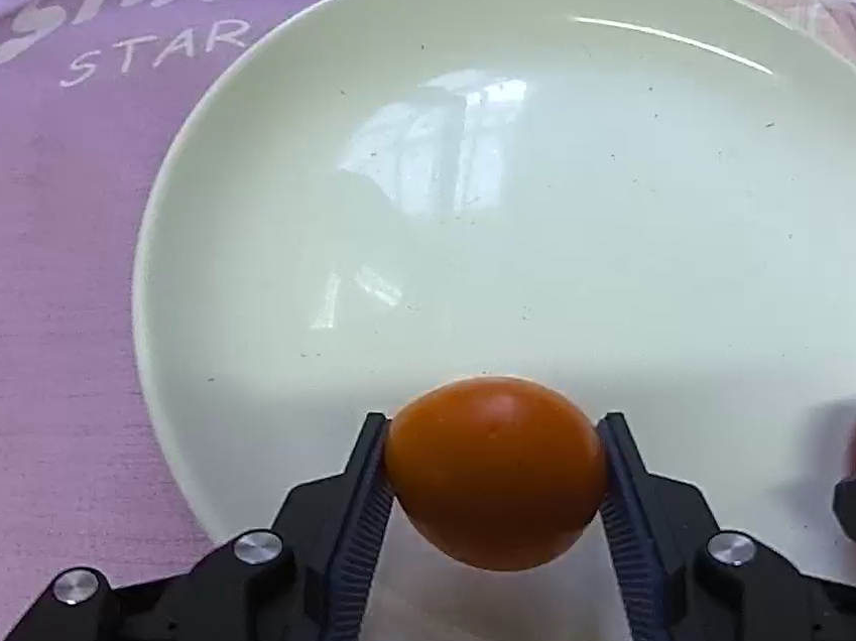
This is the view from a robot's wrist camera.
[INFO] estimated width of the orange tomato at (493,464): 38 mm
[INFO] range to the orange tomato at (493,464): 99 mm
